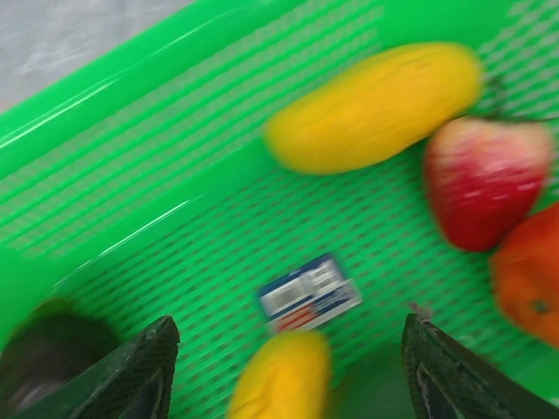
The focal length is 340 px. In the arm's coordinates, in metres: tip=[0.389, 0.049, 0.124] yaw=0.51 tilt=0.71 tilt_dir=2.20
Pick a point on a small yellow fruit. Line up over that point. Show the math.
Small yellow fruit: at (284, 371)
Where the gripper would land: (308, 315)
Gap right in the image ≈ -0.010 m
Gap up in the image ≈ -0.023 m
Image right, in the arm's axes = (cos(yaw), sin(yaw)) = (cos(0.51), sin(0.51)) = (0.873, 0.488)
Image up, in the arm's axes = (-sin(yaw), cos(yaw)) = (-0.488, 0.873)
Move = gap right × image right + gap up × image up = -0.010 × (0.873, 0.488) + (-0.023) × (-0.488, 0.873) = (0.002, -0.025) m
New position = tip + move = (0.389, 0.049) + (0.002, -0.025) = (0.391, 0.024) m
Distance to move = √(0.002² + (-0.025)²) = 0.025 m
Already lined up (within 0.02 m)? 0.025 ≥ 0.02, so no
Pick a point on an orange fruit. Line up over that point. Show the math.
Orange fruit: at (528, 297)
Where the gripper would land: (308, 315)
Gap right in the image ≈ 0.102 m
Gap up in the image ≈ 0.010 m
Image right, in the arm's axes = (cos(yaw), sin(yaw)) = (cos(0.51), sin(0.51)) = (0.873, 0.488)
Image up, in the arm's axes = (-sin(yaw), cos(yaw)) = (-0.488, 0.873)
Move = gap right × image right + gap up × image up = 0.102 × (0.873, 0.488) + 0.010 × (-0.488, 0.873) = (0.084, 0.059) m
New position = tip + move = (0.389, 0.049) + (0.084, 0.059) = (0.473, 0.108) m
Distance to move = √(0.084² + 0.059²) = 0.103 m
Already lined up (within 0.02 m)? 0.103 ≥ 0.02, so no
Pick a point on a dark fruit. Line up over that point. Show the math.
Dark fruit: at (44, 345)
Where the gripper would land: (308, 315)
Gap right in the image ≈ -0.124 m
Gap up in the image ≈ -0.012 m
Image right, in the arm's axes = (cos(yaw), sin(yaw)) = (cos(0.51), sin(0.51)) = (0.873, 0.488)
Image up, in the arm's axes = (-sin(yaw), cos(yaw)) = (-0.488, 0.873)
Move = gap right × image right + gap up × image up = -0.124 × (0.873, 0.488) + (-0.012) × (-0.488, 0.873) = (-0.102, -0.071) m
New position = tip + move = (0.389, 0.049) + (-0.102, -0.071) = (0.287, -0.022) m
Distance to move = √((-0.102)² + (-0.071)²) = 0.124 m
Already lined up (within 0.02 m)? 0.124 ≥ 0.02, so no
